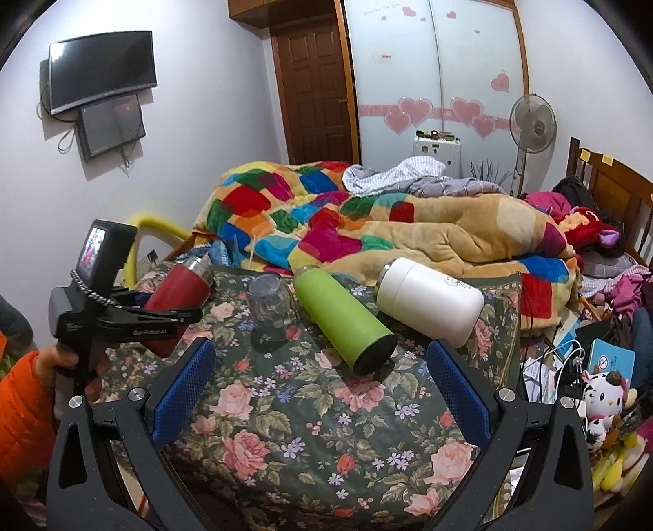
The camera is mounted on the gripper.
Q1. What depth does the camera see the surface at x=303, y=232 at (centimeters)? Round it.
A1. 82 centimetres

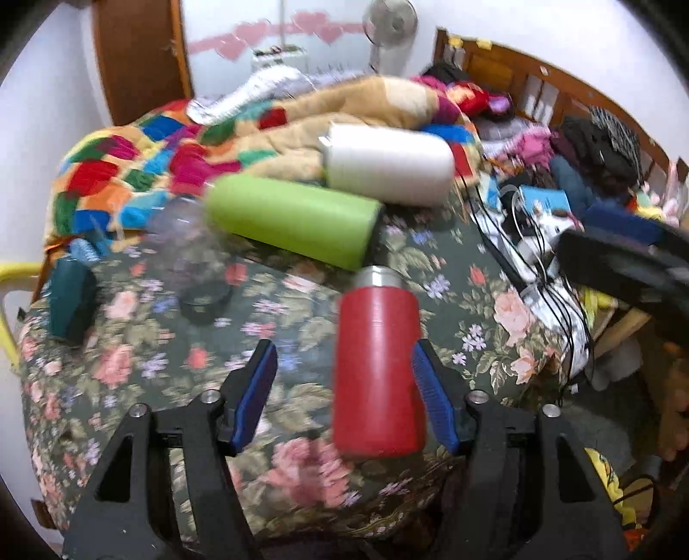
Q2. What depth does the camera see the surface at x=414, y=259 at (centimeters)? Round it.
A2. 26 centimetres

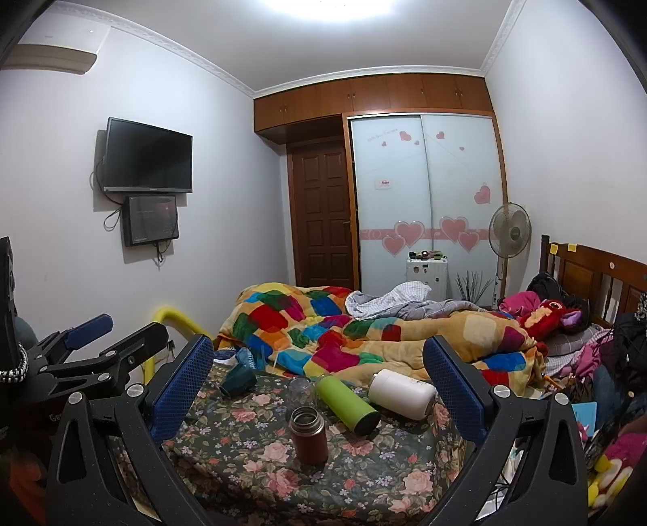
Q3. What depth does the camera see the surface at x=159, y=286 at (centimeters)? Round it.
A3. 140 centimetres

